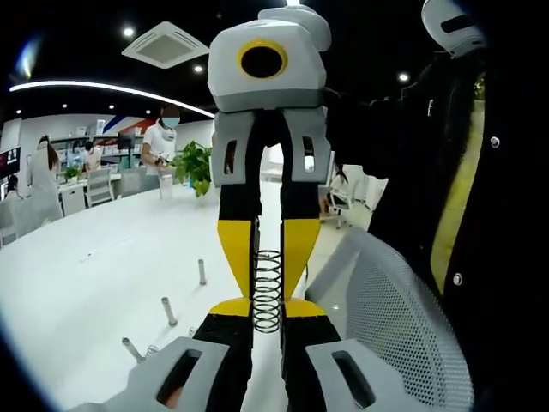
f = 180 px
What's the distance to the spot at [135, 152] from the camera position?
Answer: around 155.0 inches
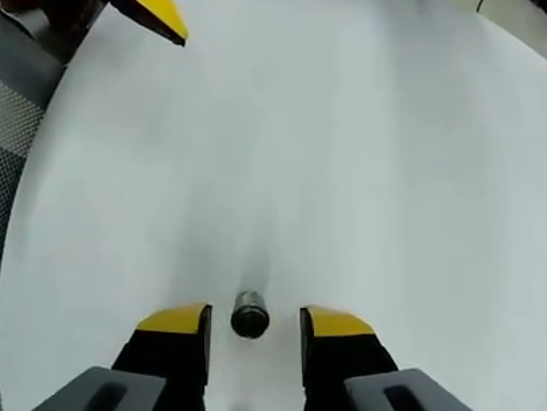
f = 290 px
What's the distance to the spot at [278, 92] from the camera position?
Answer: around 7.7 inches
